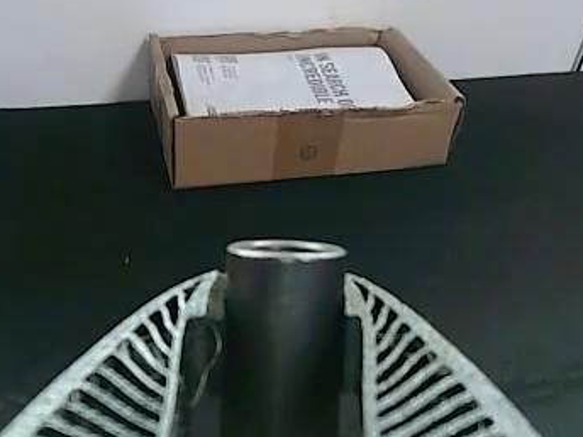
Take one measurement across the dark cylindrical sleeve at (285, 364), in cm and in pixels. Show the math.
True size ≈ 2.0 cm
Edge pixels: (223, 361), (343, 367)
Apparent size = √((343 − 223)² + (367 − 361)²) = 120 px
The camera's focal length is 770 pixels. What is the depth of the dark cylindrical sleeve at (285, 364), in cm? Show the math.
Distance = focal length × true size / apparent size = 770 × 2.0 / 120 = 12.8 cm
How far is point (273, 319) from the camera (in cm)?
12.0
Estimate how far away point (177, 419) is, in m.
0.10
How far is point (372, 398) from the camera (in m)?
0.10
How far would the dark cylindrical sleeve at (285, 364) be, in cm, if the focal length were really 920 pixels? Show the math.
Distance = focal length × true size / apparent size = 920 × 2.0 / 120 = 15.3 cm
